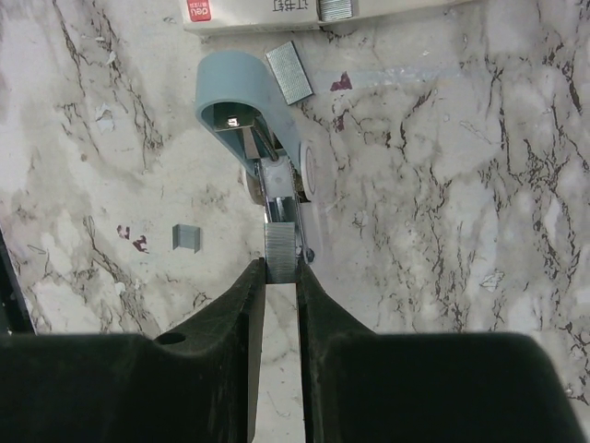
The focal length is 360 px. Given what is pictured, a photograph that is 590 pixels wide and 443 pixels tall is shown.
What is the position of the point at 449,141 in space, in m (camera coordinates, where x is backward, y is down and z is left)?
(-0.157, -0.036, -0.066)

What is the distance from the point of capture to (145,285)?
209 mm

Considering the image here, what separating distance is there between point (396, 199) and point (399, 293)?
0.158 feet

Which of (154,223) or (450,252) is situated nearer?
(450,252)

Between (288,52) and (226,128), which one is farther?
(288,52)

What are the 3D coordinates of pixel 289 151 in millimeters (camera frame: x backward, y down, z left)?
(-137, -27, 3)

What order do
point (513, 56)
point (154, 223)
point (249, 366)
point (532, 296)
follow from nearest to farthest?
point (249, 366), point (513, 56), point (532, 296), point (154, 223)

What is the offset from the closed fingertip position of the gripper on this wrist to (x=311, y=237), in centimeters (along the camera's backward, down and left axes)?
(-3.3, -1.3, -1.2)

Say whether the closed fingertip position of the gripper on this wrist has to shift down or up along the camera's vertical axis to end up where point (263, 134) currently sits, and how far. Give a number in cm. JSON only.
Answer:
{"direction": "up", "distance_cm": 5.1}

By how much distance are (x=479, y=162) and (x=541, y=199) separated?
3.2 cm

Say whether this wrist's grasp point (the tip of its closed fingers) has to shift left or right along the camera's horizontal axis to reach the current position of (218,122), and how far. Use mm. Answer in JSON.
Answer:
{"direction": "left", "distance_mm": 18}

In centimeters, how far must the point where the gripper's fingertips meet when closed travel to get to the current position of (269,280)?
0.7

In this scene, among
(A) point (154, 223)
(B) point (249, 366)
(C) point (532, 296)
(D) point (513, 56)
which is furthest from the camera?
(A) point (154, 223)

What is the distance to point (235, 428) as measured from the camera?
7.3 centimetres

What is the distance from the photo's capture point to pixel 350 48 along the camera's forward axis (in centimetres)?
15.3

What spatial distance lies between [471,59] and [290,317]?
0.15 m

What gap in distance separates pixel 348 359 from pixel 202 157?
162 millimetres

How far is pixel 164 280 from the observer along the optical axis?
0.21 m

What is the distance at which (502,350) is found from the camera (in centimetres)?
3.3

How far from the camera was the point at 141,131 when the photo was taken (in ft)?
0.59

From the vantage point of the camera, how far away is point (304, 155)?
0.15 metres

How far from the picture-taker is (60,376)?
3.2 cm

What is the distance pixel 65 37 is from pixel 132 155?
0.06 m

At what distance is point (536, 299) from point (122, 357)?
19.0cm

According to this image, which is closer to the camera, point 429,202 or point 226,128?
point 226,128

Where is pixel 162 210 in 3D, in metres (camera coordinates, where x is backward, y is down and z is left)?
(-0.193, -0.007, 0.072)

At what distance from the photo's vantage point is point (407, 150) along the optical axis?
0.16 metres
